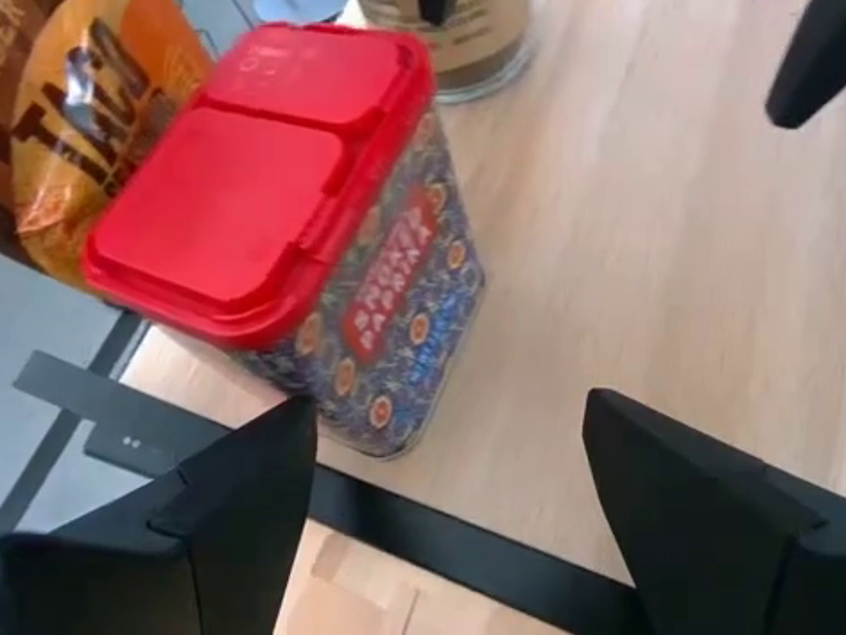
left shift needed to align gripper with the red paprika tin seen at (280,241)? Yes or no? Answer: Yes.
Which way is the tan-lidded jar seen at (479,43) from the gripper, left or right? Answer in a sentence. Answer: That's right.
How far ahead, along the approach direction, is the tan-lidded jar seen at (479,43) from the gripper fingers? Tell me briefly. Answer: 10.3 cm along the approach axis.
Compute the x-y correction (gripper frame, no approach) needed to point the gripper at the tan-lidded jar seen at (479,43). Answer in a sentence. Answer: Move the gripper 1.2 cm right and 7.4 cm up.
